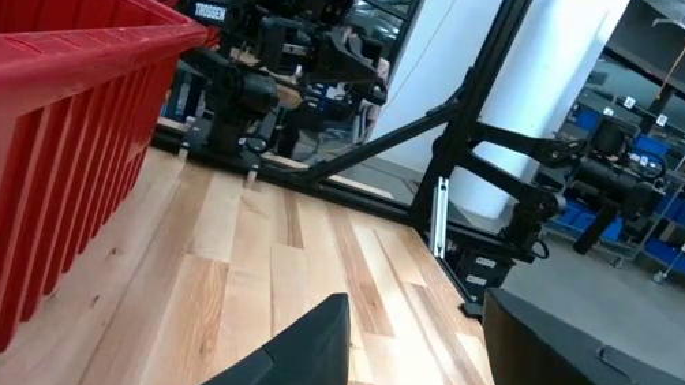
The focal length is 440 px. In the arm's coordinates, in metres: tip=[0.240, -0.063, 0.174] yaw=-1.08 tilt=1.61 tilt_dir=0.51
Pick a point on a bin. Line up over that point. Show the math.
Bin: at (60, 53)
Where the gripper would land: below the picture
Error right in the picture ~ -0.146 m
Error up in the picture ~ 0.078 m
Picture right, in the arm's axes = (cos(yaw), sin(yaw)) = (cos(-1.08), sin(-1.08)) = (0.471, -0.882)
Picture up, in the arm's axes = (-sin(yaw), cos(yaw)) = (0.882, 0.471)
Move = error right * picture right + error up * picture up = -0.146 * (0.471, -0.882) + 0.078 * (0.882, 0.471) = (0.000, 0.166) m
New position = tip + move = (0.240, -0.063) + (0.000, 0.166) = (0.240, 0.103) m
Distance to move = sqrt(0.000**2 + 0.166**2) = 0.166 m
Already lined up (within 0.02 m)? 0.166 >= 0.02, so no
